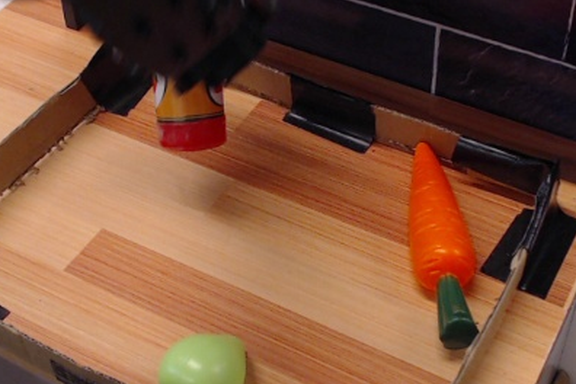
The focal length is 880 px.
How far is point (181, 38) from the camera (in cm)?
26.3
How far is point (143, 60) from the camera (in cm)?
26.0
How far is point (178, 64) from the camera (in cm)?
27.4
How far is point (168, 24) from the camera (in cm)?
25.3
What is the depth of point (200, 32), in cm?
26.7
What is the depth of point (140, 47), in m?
0.253
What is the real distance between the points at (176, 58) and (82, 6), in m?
0.035
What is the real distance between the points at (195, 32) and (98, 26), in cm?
3.6
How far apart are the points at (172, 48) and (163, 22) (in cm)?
1.5
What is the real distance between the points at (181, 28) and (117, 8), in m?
0.029
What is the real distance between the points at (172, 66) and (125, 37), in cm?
2.9
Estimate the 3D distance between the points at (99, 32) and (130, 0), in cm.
1.3
